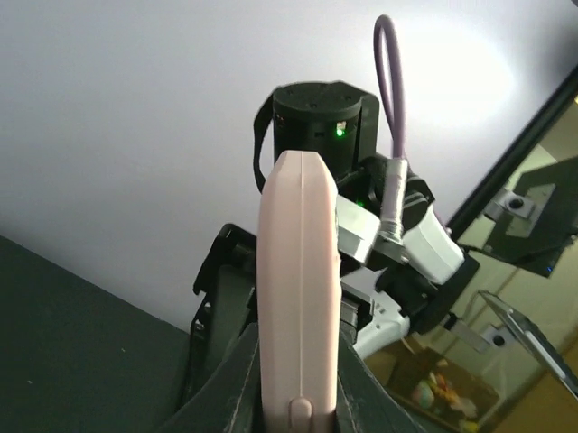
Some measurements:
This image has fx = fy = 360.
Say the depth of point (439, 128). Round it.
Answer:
roughly 0.67 m
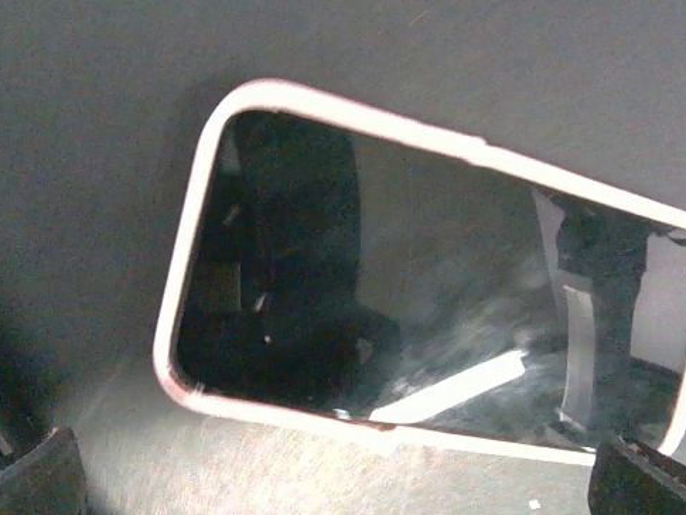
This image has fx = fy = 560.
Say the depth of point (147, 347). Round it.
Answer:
roughly 0.13 m
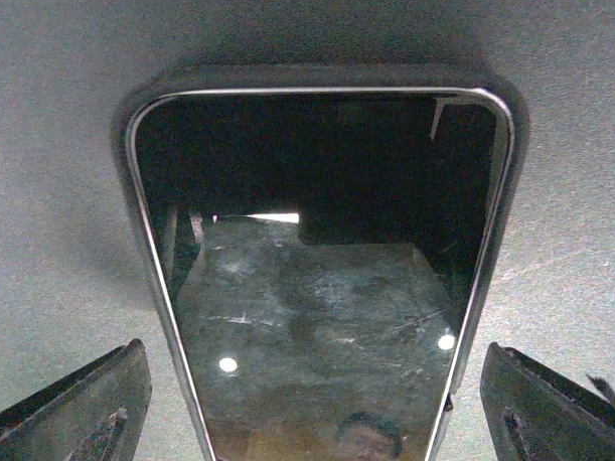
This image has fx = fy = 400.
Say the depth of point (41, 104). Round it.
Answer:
roughly 0.08 m
